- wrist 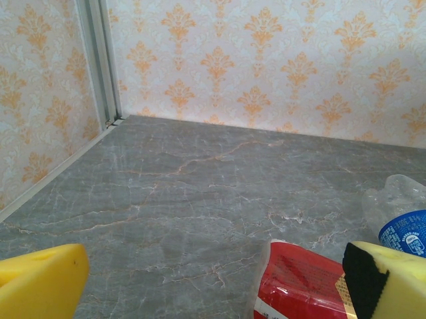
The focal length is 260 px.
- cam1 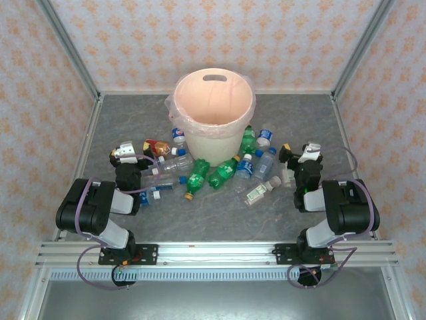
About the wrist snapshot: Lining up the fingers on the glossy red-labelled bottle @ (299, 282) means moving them 51 mm to the right and 59 mm down.
